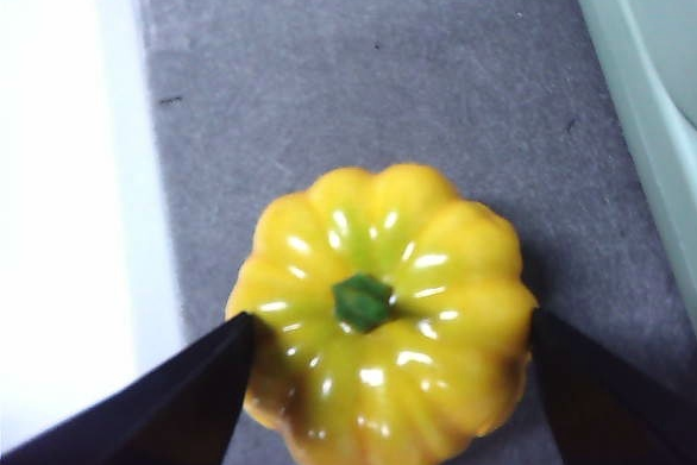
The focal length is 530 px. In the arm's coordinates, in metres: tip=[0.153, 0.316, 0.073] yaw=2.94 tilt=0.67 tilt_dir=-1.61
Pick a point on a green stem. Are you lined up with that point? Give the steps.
Green stem: at (363, 300)
Going straight down, the gripper lands at: (394, 329)
Error right in the picture ≈ -0.005 m
Error up in the picture ≈ 0.005 m
Picture right, in the arm's axes = (cos(yaw), sin(yaw)) = (cos(2.94), sin(2.94)) = (-0.980, 0.200)
Picture up, in the arm's axes = (-sin(yaw), cos(yaw)) = (-0.200, -0.980)
Move = error right × picture right + error up × picture up = -0.005 × (-0.980, 0.200) + 0.005 × (-0.200, -0.980) = (0.004, -0.006) m
Goal = tip + move = (0.153, 0.316) + (0.004, -0.006) = (0.157, 0.310) m
Length of the move = √(0.004² + (-0.006)²) = 0.007 m
Lined up (within 0.02 m)? 0.007 < 0.02, so yes
